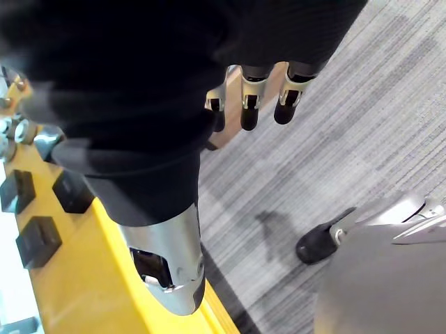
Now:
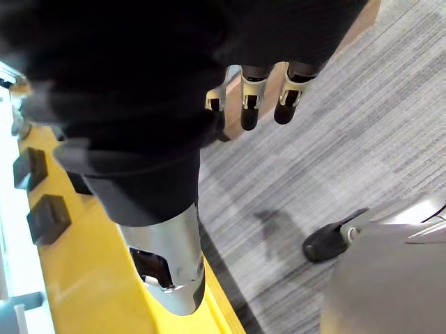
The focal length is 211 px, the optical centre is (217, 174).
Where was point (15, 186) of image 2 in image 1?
[3, 210]
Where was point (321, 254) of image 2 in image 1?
[314, 254]
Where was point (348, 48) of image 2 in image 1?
hidden
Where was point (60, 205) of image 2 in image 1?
[49, 226]
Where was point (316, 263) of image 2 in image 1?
[310, 264]
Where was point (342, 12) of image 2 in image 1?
on the gripper
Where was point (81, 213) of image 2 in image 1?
[72, 233]
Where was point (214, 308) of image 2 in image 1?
[212, 319]
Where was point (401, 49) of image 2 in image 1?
[373, 52]
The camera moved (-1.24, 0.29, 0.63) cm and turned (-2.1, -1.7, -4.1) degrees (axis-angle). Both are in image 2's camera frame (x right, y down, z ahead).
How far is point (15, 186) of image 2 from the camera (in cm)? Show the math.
Same point in image 1: (3, 210)
Lens distortion: small
Without the rotation = (3, 210) rotated by (2.1, 1.7, 4.1) degrees = (15, 187)
Shift in y = 187 − 186 = 1 px, too small to triangulate
Depth ≈ 67.8 cm
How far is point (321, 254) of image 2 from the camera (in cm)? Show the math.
Same point in image 1: (314, 254)
Lens distortion: small
Without the rotation = (314, 254) rotated by (2.1, 1.7, 4.1) degrees = (315, 253)
Shift in x = 315 − 321 = -6 px, too small to triangulate
Depth ≈ 51.7 cm
